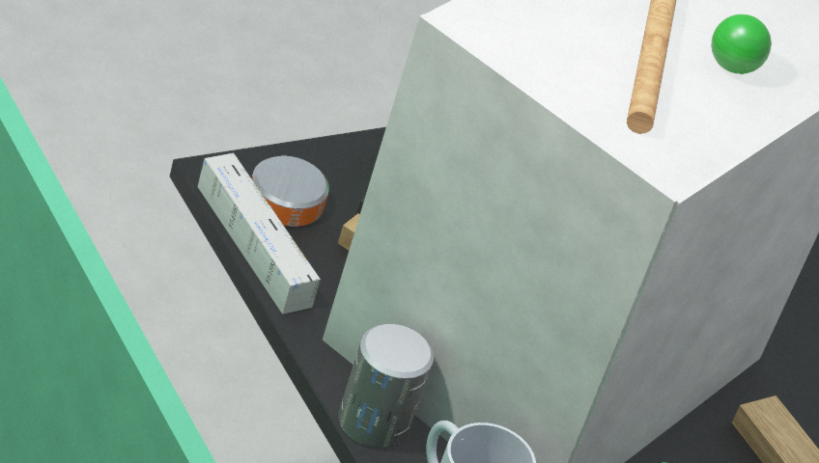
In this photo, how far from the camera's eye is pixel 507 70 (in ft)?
7.51

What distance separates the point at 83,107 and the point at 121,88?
0.277 ft

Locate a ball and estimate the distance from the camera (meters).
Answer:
(741, 43), 2.331 meters

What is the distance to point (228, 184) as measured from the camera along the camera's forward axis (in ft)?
8.78

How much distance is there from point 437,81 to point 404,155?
10.2 cm

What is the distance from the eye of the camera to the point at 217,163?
2698 mm

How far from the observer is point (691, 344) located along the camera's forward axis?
2.50 metres

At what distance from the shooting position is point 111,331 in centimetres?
200.2

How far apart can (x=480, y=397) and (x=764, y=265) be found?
12.73 inches

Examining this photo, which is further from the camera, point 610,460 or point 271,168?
point 271,168

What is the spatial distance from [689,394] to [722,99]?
399 millimetres

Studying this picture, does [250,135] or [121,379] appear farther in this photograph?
[250,135]

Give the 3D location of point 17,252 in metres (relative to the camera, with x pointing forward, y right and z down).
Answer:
(2.161, -0.339, 0.018)

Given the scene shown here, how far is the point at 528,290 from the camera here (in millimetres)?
2368

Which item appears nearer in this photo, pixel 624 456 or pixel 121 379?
pixel 121 379

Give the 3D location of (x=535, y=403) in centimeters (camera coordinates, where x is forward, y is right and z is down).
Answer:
(242.3, 12.2, 16.7)

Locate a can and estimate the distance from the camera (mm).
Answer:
(292, 189), 2708 mm

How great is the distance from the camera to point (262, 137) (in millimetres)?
3970

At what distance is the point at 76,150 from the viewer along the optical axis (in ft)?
12.60
